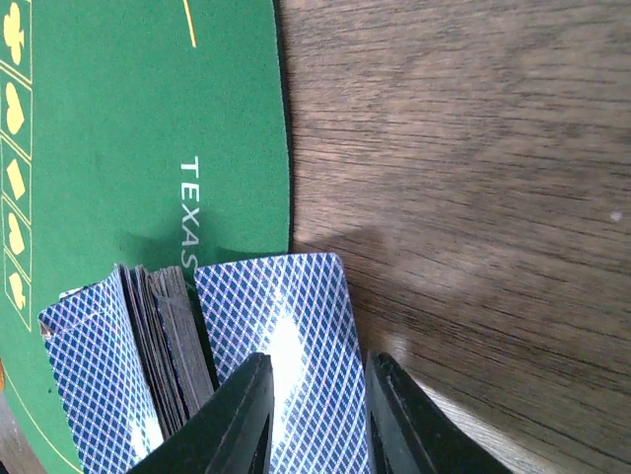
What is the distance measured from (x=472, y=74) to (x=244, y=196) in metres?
0.074

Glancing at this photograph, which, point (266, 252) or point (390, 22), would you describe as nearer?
point (390, 22)

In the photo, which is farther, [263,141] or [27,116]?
[27,116]

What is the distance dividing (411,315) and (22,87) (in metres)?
0.261

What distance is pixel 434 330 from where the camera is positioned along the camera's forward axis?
0.093 m

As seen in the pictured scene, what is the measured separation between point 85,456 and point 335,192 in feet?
0.456

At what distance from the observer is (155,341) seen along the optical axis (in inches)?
4.90

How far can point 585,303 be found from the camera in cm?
7.4

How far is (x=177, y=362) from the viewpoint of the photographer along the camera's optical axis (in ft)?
0.415

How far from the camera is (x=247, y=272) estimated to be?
0.115 m

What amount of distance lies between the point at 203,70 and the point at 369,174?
0.232 feet

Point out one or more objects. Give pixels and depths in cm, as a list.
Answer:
- single card (297, 337): 11.2 cm
- deck (139, 366): 12.0 cm

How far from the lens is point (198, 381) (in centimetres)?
13.0

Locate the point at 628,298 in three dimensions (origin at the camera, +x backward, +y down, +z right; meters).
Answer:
(-0.069, 0.011, 0.057)

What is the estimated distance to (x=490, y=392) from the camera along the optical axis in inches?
3.43

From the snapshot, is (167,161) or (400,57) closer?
(400,57)

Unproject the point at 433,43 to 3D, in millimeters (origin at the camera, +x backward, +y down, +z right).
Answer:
(-84, -42, 26)

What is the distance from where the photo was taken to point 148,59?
0.477 feet
